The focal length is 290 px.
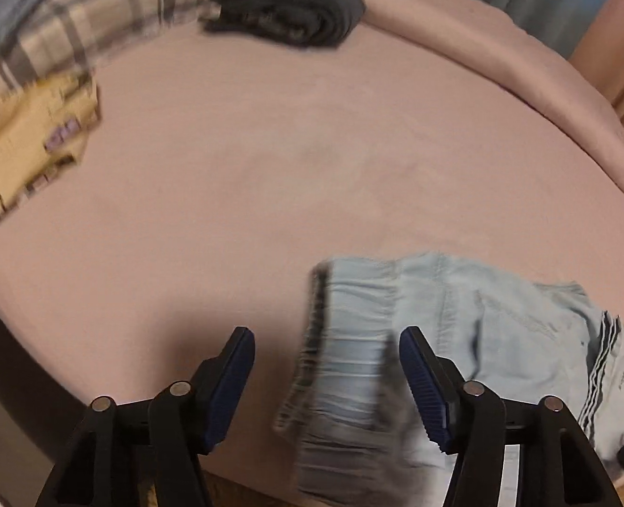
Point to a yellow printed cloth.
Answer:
(16,160)

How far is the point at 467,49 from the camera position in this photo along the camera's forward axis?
36.6 centimetres

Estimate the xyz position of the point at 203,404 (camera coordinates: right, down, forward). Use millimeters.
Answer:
(-31, 41, 69)

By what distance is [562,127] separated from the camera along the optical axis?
38.7cm

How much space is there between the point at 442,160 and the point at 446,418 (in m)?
0.238

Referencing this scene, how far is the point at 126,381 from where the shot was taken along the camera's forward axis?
0.393 ft

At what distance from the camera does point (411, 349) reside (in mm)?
100

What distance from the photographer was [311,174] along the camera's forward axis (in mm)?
203

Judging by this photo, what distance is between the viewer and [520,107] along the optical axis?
1.253 ft

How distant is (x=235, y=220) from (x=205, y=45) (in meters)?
0.285

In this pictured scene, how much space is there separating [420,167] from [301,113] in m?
0.114

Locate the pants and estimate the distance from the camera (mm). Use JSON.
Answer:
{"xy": [360, 358], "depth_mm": 127}

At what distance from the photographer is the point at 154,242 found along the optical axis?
0.520ft

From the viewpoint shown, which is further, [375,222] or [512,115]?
[512,115]

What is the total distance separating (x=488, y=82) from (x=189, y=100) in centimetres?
50.1

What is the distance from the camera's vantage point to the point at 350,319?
13.7 centimetres

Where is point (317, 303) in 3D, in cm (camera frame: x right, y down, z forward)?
(0.3, 2.7, 15.5)

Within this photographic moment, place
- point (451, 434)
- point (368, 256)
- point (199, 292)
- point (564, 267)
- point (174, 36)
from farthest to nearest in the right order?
1. point (174, 36)
2. point (564, 267)
3. point (368, 256)
4. point (199, 292)
5. point (451, 434)

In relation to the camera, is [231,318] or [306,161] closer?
[231,318]
